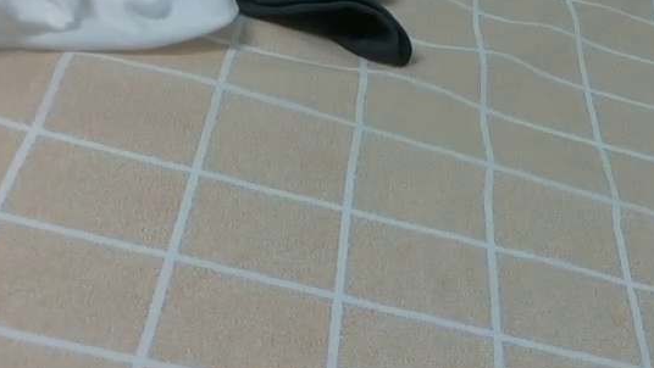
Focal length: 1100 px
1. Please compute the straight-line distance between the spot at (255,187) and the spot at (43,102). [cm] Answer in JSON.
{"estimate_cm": 6.9}
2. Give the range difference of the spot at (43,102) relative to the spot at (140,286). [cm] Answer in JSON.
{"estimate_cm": 4.9}
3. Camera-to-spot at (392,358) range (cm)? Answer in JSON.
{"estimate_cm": 29.7}
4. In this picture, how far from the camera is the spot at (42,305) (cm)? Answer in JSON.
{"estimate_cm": 28.2}
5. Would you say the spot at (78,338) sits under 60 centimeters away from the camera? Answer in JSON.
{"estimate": true}
